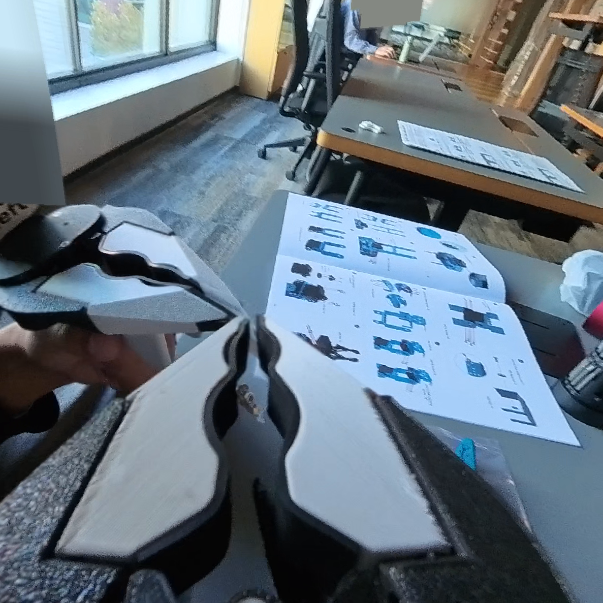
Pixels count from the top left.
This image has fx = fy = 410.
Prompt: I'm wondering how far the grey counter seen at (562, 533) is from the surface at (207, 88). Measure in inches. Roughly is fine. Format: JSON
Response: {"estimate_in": 167}

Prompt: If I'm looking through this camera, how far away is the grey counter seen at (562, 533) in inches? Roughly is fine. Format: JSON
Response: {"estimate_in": 11}

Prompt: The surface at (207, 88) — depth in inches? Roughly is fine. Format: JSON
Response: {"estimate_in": 152}

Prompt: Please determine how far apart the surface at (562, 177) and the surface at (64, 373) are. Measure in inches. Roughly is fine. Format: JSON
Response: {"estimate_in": 50}

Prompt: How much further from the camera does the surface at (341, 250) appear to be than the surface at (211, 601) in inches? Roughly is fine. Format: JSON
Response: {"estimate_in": 14}

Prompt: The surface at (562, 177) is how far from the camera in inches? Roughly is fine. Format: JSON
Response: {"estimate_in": 46}

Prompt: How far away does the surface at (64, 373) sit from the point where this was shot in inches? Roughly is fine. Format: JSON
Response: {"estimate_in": 9}

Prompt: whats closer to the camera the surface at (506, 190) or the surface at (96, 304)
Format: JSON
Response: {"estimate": "surface at (96, 304)"}

